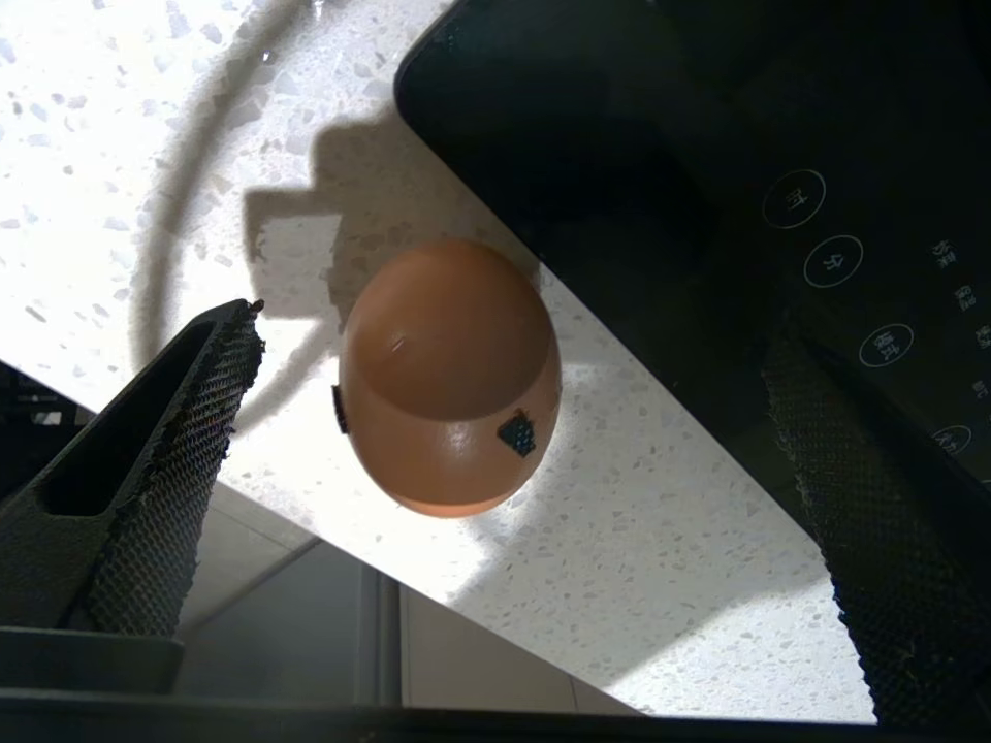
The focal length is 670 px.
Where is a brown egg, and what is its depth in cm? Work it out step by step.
Location: (449, 393)
Edge pixels: (449, 240), (449, 516)
Apparent size = 516 - 240 = 276 px
Real size ≈ 5.2 cm
Depth = focal length × real size / apparent size = 670 × 5.2 / 276 = 12.6 cm
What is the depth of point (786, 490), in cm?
18.2
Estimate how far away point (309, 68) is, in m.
0.112
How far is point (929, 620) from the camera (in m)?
0.076
